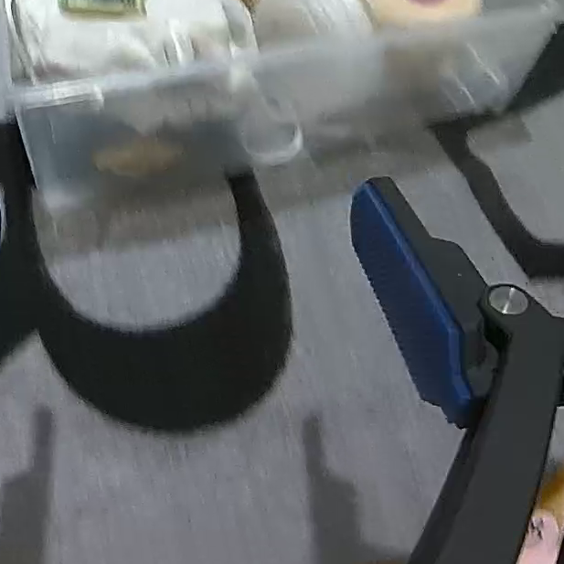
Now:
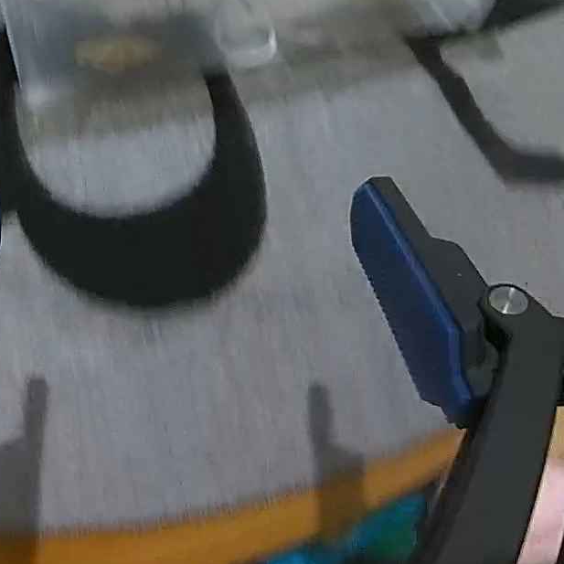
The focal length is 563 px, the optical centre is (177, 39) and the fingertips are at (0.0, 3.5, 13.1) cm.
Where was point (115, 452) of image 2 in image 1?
out of view
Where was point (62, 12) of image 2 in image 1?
[81, 118]
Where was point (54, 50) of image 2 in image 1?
[72, 155]
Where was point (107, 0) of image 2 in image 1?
[129, 111]
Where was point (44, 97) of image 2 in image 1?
[62, 201]
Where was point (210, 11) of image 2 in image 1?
[237, 115]
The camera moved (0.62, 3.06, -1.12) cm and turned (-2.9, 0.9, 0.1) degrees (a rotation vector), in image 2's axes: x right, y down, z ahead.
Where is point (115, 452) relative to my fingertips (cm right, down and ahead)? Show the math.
Match in image 1: out of view, so can't triangulate
Depth by eye ≈ 13.4 cm
Right of the camera ≈ -1.8 cm
Down from the camera ≈ 12.4 cm
Offset = (right, down, depth) - fingertips = (-1.8, 12.4, 13.4) - (0.0, 3.5, 13.1) = (-1.8, 8.9, 0.3) cm
Is that point where the fingertips would close? no
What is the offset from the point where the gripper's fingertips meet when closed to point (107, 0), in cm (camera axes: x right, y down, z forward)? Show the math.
Match in image 1: (129, 111)
Lens distortion: small
With the camera's turn undone = (129, 111) rotated by (2.9, -0.9, -0.1) degrees = (120, 82)
Parallax in y = 82 - 0 = 82 px
Pixels from centre = 82 - 39 = 43 px
Depth = (focal length * move down - pixels from centre * move ahead) / parallax = (563 * 3.06 - 43 * (-1.12)) / 82 = (1722.78 - (-48.16)) / 82 = 1770.94 / 82 = 21.6 cm
Right of the camera = (x - centre x) * depth / focal length = (107 - 177) * 21.6 / 563 = -2.7 cm
Down from the camera = (y - centre y) * depth / focal length = (0 - 39) * 21.6 / 563 = -1.5 cm
Offset = (right, down, depth) - fingertips = (-2.7, -1.5, 21.6) - (0.0, 3.5, 13.1) = (-2.7, -5.0, 8.5) cm
Is that point where the fingertips would close? no
